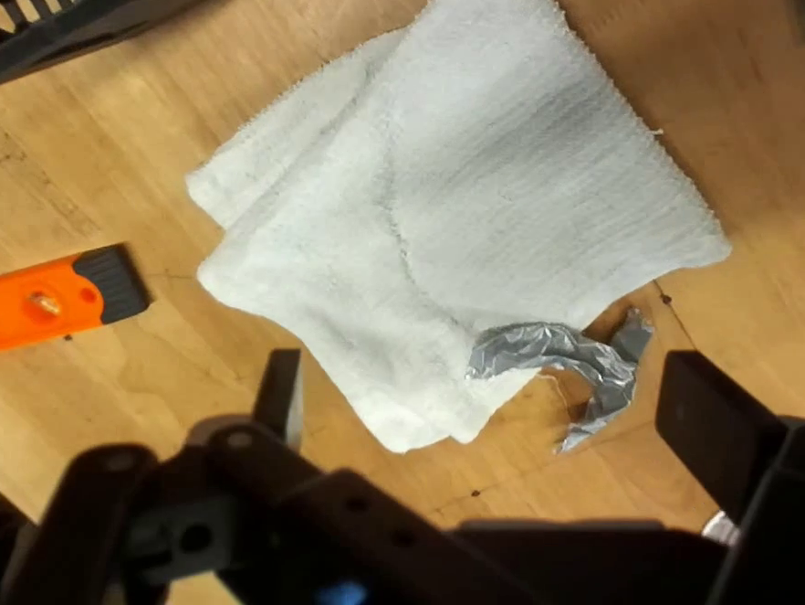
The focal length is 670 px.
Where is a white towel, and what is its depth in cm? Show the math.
Location: (449, 196)
Opposite edges: (295, 333), (616, 90)
Size in the image = √((616 − 295)² + (333 − 90)²) = 403 px
True size ≈ 19.5 cm
Distance from the camera = focal length × true size / size in the image = 670 × 19.5 / 403 = 32.4 cm
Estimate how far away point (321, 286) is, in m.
0.344
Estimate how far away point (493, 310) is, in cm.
34.0
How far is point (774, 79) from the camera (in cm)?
28.2
